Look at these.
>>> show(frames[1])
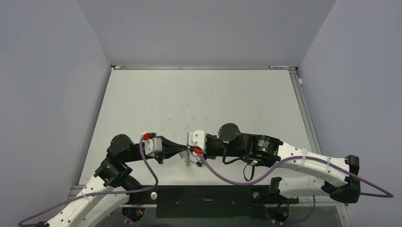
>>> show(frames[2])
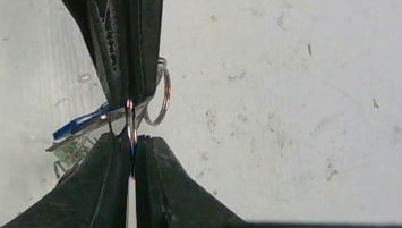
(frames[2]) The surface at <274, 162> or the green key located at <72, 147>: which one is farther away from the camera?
the surface at <274, 162>
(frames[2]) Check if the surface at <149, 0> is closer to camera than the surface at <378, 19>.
yep
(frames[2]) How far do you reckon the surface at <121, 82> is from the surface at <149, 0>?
0.9 inches
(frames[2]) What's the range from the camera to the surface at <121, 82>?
5.3 inches
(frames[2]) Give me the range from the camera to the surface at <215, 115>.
18.3 inches
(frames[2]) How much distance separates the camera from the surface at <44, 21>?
16.2 inches
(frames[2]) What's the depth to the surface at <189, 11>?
18.6 inches
